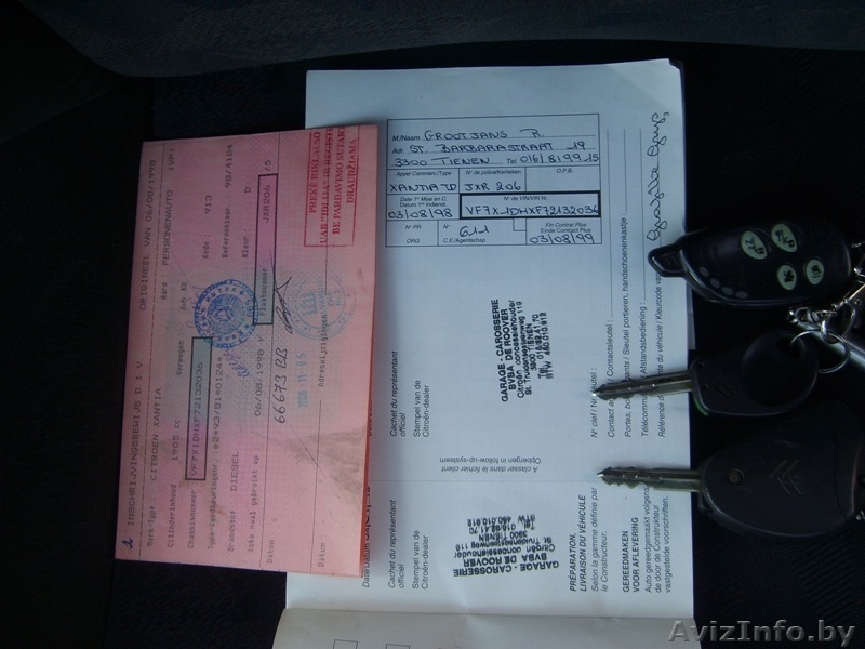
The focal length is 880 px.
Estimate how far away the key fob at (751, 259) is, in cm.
31.6
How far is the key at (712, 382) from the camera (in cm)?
31.6
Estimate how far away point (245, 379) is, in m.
0.328
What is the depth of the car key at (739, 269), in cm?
31.6
